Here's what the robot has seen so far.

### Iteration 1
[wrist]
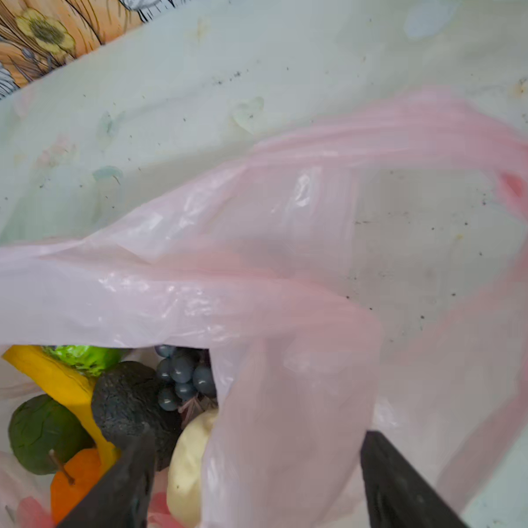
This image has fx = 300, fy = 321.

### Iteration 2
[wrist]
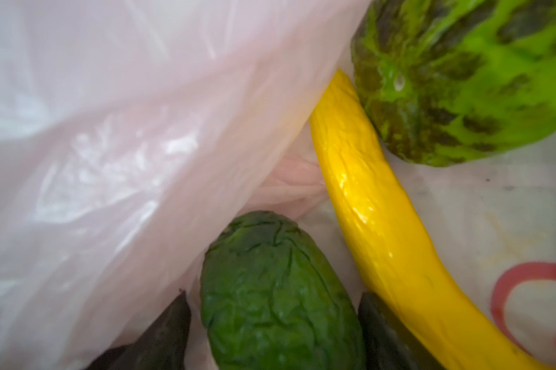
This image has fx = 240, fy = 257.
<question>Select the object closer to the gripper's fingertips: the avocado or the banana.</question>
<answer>The avocado</answer>
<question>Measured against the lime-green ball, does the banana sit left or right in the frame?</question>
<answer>Left</answer>
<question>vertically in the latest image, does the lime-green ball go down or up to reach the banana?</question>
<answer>Down</answer>
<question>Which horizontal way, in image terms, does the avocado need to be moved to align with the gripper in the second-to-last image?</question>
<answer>Right</answer>
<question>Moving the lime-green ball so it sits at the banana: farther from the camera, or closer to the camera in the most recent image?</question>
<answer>Farther</answer>
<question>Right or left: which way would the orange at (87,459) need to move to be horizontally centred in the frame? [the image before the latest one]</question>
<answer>Right</answer>
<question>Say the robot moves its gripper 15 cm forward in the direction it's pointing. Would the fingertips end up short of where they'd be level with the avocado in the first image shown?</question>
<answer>Nope</answer>
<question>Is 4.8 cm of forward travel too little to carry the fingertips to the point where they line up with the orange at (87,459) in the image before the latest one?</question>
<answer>Yep</answer>
